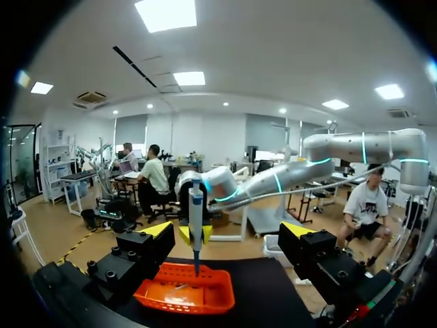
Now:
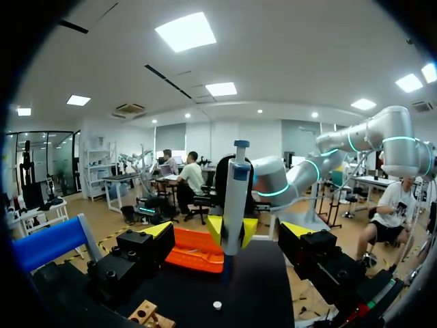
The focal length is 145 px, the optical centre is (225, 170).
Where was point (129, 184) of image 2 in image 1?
[88, 182]
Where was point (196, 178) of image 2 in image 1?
[158, 175]
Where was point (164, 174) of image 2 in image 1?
[124, 171]
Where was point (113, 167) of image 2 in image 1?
[72, 164]
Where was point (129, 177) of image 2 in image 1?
[87, 175]
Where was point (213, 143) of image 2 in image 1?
[174, 136]
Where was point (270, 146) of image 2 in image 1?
[233, 141]
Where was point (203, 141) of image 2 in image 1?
[164, 134]
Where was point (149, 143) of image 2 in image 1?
[108, 135]
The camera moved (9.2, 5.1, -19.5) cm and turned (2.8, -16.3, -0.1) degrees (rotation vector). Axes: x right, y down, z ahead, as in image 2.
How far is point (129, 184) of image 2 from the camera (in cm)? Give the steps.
In image 1: (88, 182)
Lens distortion: too large to triangulate
Depth by eye ≈ 450.5 cm
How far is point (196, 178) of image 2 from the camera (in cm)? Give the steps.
In image 1: (158, 175)
Lens distortion: too large to triangulate
Depth by eye ≈ 243.6 cm
